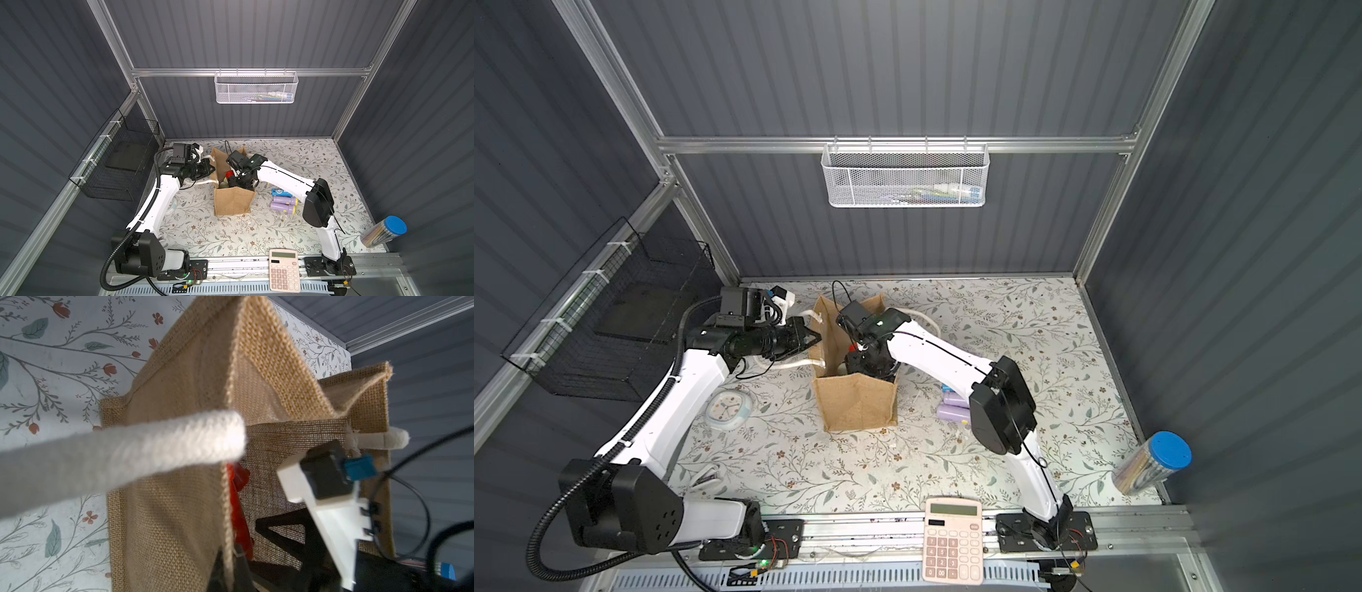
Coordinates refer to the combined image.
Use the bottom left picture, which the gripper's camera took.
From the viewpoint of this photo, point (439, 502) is 60 cm away.
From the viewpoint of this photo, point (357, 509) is 15 cm away.
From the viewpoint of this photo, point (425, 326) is 63 cm away.
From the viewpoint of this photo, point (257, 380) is 11 cm away.
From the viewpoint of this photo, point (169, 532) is 14 cm away.
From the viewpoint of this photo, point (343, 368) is 72 cm away.
